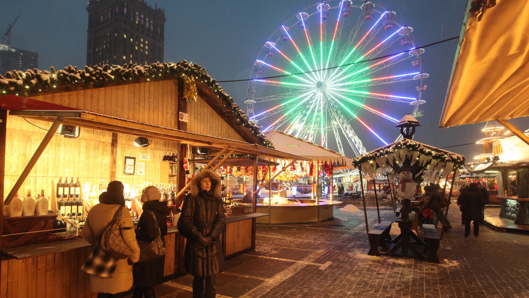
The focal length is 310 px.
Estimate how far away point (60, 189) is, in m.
4.973
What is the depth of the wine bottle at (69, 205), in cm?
504.7
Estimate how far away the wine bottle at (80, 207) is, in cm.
519.5
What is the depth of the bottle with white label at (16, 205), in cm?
402.7
